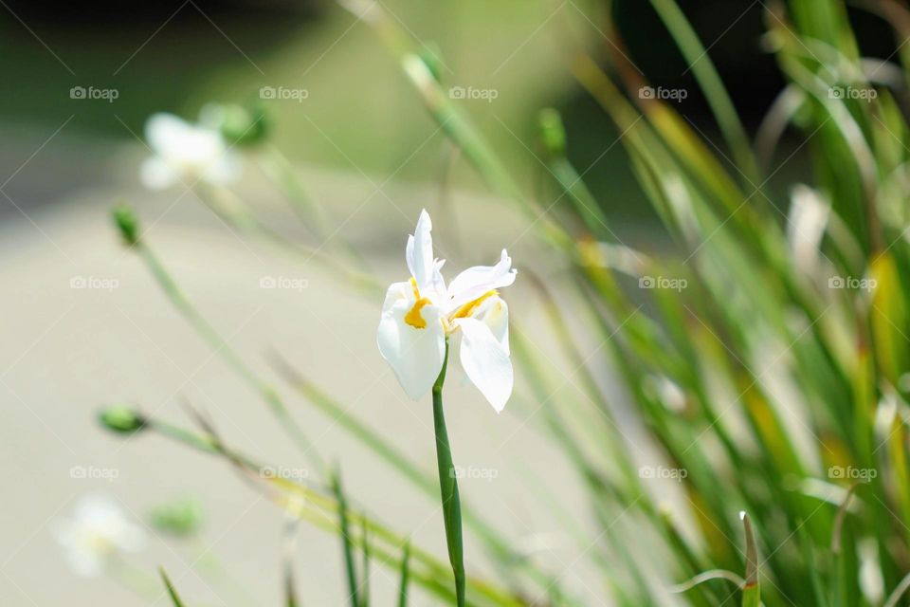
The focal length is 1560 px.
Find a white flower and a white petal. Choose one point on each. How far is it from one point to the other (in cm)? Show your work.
White flower: pixel (445, 319), depth ≈ 45.6 cm
White petal: pixel (411, 343), depth ≈ 44.4 cm
Gap in the image plane ≈ 1.2 cm
Depth gap = 45.6 - 44.4 = 1.2 cm
Distance = √(gap in the image plane² + depth gap²) = √(1.2² + 1.2²) = 1.7 cm
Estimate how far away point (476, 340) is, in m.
0.453
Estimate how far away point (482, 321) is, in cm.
46.6
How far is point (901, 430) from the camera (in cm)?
68.0
